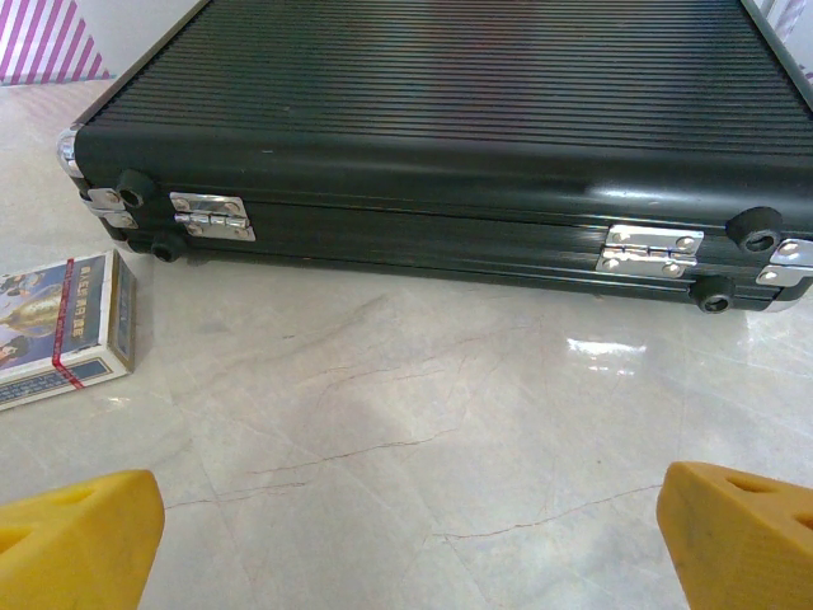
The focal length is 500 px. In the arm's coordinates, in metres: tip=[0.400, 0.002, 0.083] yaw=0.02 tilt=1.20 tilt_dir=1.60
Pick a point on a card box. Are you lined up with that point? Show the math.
Card box: at (64, 328)
Where the gripper would land, going straight down: (416, 591)
Gap right in the picture ≈ -0.135 m
Gap up in the picture ≈ 0.089 m
Picture right, in the arm's axes = (cos(yaw), sin(yaw)) = (cos(0.02), sin(0.02)) = (1.000, 0.020)
Picture up, in the arm's axes = (-sin(yaw), cos(yaw)) = (-0.020, 1.000)
Move = gap right × picture right + gap up × picture up = -0.135 × (1.000, 0.020) + 0.089 × (-0.020, 1.000) = (-0.137, 0.086) m
Goal = tip + move = (0.400, 0.002) + (-0.137, 0.086) = (0.263, 0.088) m
Distance to move = √((-0.137)² + 0.086²) = 0.162 m
Lined up (within 0.02 m)? 0.162 ≥ 0.02, so no
